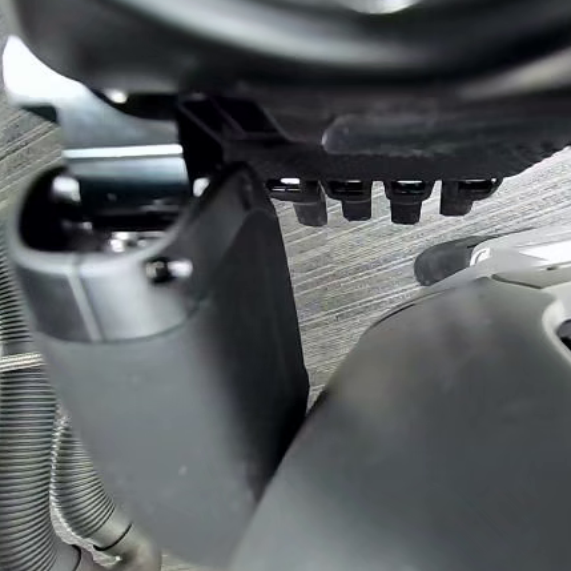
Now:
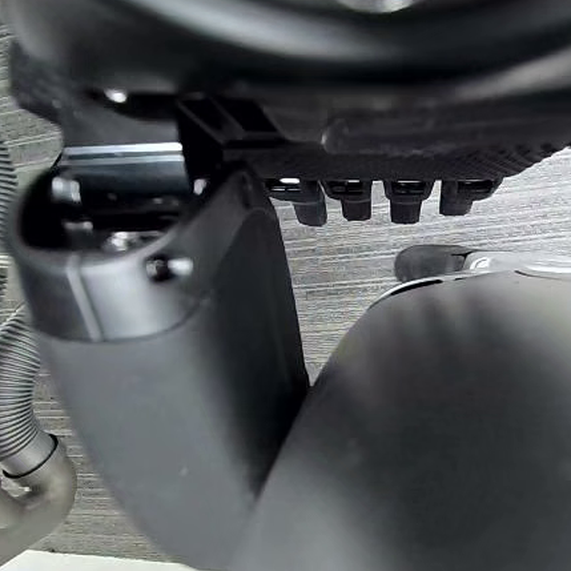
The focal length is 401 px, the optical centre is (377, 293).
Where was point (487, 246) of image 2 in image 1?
[502, 231]
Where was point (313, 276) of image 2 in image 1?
[340, 300]
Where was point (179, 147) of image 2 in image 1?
on the gripper
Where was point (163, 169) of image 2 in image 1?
moved
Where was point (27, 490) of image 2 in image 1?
[117, 559]
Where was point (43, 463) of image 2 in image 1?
[126, 532]
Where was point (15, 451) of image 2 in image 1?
[100, 525]
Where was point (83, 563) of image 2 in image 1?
out of view
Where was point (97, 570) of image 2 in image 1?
out of view
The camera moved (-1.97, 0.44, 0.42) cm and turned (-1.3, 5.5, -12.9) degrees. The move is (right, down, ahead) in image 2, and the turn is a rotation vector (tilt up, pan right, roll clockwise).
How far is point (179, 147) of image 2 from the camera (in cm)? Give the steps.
Match in image 1: it moves with the camera, so can't triangulate
Estimated depth ≈ 5.9 cm
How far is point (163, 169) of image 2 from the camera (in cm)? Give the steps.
Match in image 1: it moved, so can't triangulate
Estimated depth ≈ 6.0 cm
